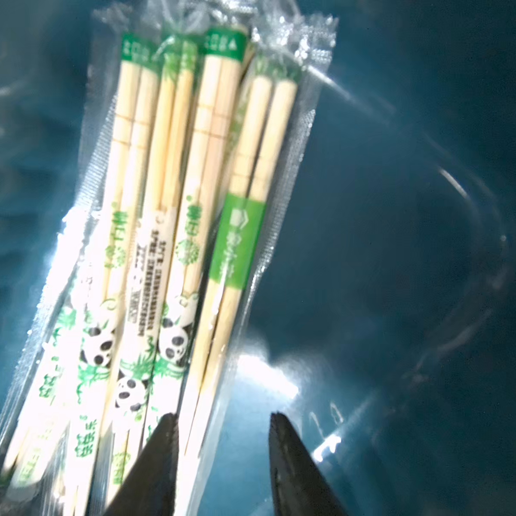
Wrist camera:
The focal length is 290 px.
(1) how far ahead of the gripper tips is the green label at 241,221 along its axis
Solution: I'd say 0.8 in.
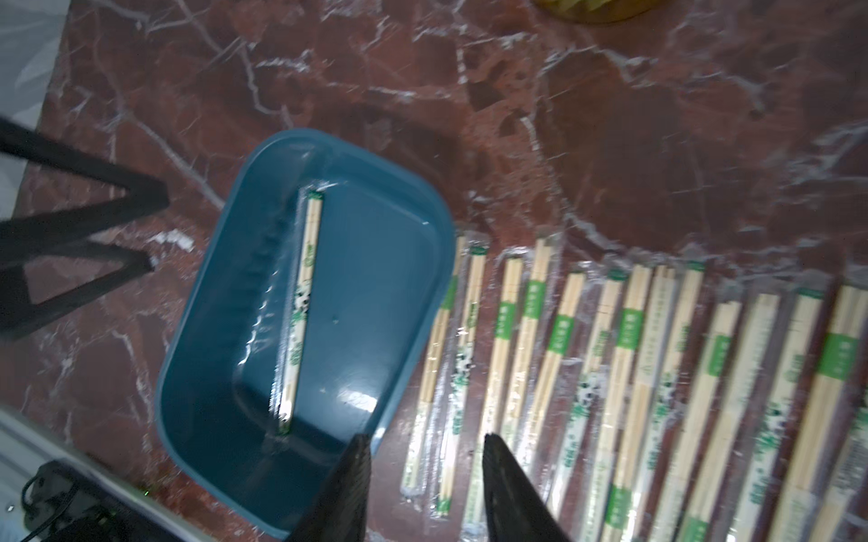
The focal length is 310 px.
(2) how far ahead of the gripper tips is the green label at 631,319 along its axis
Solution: I'd say 4.8 in.
